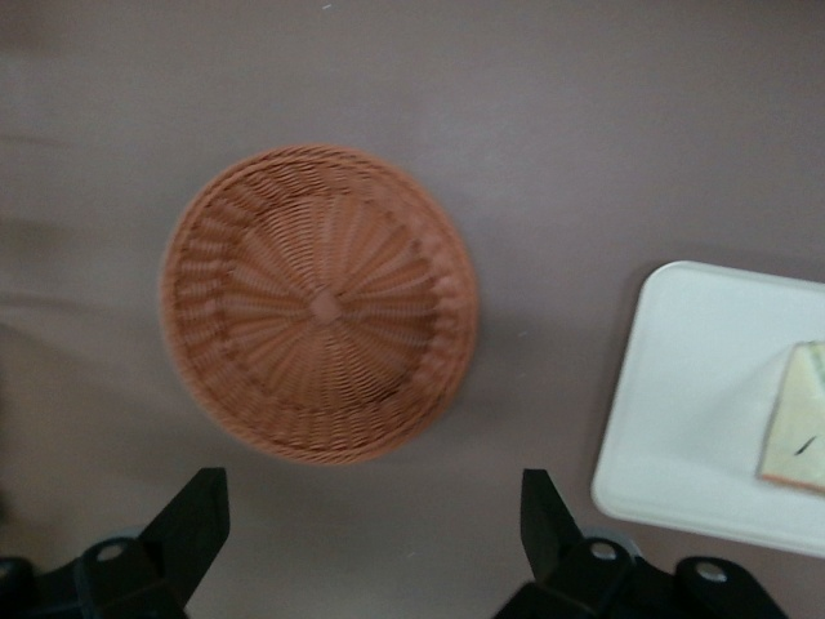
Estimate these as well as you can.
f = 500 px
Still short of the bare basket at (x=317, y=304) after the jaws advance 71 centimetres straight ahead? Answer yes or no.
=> No.
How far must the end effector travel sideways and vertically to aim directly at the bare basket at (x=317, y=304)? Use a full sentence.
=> Depth aside, aligning with the bare basket at (x=317, y=304) needs a move of 8.3 centimetres left and 0.8 centimetres up.
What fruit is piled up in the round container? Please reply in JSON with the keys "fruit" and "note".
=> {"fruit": null, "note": "There is no fruit in the round container; it is empty."}
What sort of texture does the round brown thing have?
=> A woven, wicker-like texture
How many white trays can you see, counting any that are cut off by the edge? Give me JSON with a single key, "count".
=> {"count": 1}
